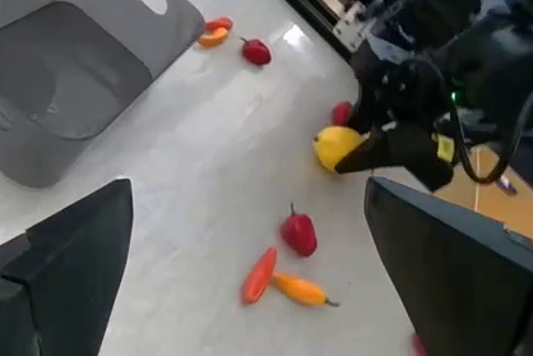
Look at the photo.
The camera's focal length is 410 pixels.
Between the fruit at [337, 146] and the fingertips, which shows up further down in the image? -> The fingertips
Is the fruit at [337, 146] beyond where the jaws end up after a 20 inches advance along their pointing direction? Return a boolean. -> False
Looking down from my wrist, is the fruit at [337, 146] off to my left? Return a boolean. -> False
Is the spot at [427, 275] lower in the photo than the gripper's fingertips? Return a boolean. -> True
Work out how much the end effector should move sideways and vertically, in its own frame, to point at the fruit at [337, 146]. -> Right: 5.1 inches, down: 4.5 inches
